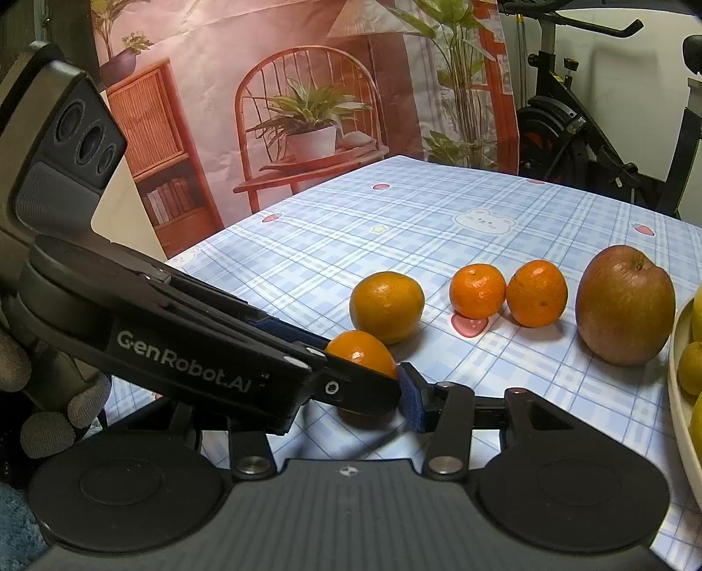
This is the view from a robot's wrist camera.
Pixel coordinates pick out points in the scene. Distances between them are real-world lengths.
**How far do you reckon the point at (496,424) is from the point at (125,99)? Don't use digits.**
ninety-nine centimetres

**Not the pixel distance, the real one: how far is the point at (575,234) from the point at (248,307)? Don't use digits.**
twenty-nine centimetres

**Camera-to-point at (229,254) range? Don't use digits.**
thirty-six centimetres

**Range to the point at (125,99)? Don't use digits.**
sixty-one centimetres

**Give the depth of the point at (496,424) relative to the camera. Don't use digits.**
nine centimetres

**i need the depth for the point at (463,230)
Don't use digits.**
twenty-nine centimetres

